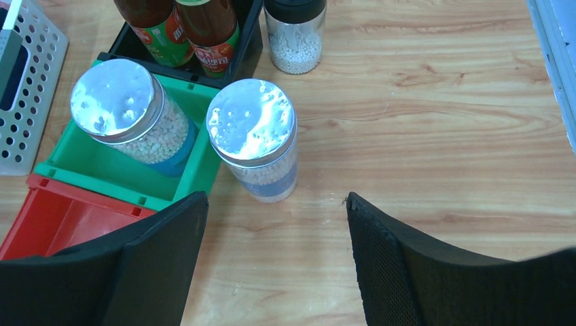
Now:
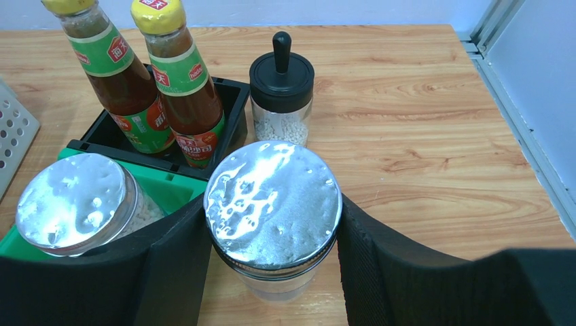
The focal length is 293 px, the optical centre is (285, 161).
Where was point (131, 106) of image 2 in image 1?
[150, 17]
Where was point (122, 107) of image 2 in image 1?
[142, 19]
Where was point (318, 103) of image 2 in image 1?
[335, 15]
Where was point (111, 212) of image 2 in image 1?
[144, 109]
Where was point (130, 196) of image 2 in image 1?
[158, 97]
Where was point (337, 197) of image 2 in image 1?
moved
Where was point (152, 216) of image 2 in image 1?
[178, 118]
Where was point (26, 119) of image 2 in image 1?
[56, 35]
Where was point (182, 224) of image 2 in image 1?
on the gripper
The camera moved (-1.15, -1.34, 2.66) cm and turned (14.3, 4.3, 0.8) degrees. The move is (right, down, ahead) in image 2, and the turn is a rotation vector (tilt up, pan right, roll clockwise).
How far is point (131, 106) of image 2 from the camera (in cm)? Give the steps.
Match in image 1: (150, 17)
Lens distortion: small
Without the rotation = (150, 17) rotated by (-14.3, -4.3, -0.8) degrees = (134, 98)
Disparity in y = 98 - 106 = -8 px, too small to triangulate
Depth by eye ≈ 27.0 cm
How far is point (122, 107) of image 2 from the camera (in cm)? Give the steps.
Match in image 1: (142, 19)
Lens distortion: small
Without the rotation = (142, 19) rotated by (-14.3, -4.3, -0.8) degrees = (126, 99)
Disparity in y = 99 - 107 = -8 px, too small to triangulate
Depth by eye ≈ 26.8 cm
